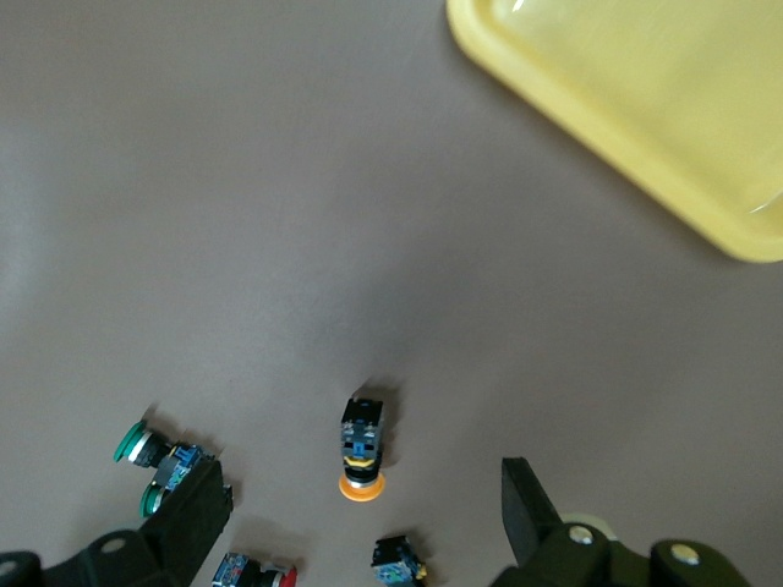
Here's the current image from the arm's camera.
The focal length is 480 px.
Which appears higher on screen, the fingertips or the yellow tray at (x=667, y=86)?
the yellow tray at (x=667, y=86)
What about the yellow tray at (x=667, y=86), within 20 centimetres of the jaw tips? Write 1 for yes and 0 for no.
0
